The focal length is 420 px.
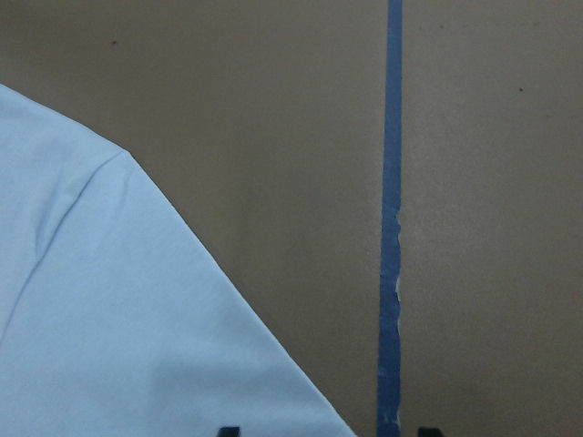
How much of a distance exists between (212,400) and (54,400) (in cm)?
8.1

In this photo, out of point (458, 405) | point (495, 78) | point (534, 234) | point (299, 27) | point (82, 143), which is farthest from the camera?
point (299, 27)

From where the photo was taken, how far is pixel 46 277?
9.49 inches

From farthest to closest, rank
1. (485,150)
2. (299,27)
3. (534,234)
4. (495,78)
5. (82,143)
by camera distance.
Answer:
1. (299,27)
2. (82,143)
3. (495,78)
4. (485,150)
5. (534,234)

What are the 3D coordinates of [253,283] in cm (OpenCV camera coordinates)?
(-2.1, 3.5, 22.2)

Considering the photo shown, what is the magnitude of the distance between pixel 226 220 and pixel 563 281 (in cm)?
17.5

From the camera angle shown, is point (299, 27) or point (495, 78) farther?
point (299, 27)

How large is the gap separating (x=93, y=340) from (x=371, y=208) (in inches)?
6.43

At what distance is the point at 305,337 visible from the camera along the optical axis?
0.20 metres

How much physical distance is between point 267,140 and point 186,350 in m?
0.13

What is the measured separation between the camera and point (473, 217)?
0.22 m

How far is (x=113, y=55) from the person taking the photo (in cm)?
32.7

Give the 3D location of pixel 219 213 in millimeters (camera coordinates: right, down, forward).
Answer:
(-43, -2, 246)

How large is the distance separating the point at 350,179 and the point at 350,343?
0.305 feet

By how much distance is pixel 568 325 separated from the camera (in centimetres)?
19.2

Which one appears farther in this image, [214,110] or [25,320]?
[214,110]

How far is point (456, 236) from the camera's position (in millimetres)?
219

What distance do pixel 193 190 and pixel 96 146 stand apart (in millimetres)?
81

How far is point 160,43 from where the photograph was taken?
32.5 cm

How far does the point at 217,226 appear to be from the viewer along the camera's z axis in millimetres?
242

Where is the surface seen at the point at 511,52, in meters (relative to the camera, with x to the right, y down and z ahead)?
(0.142, -0.107, 0.273)

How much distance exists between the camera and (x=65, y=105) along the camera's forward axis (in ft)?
1.01
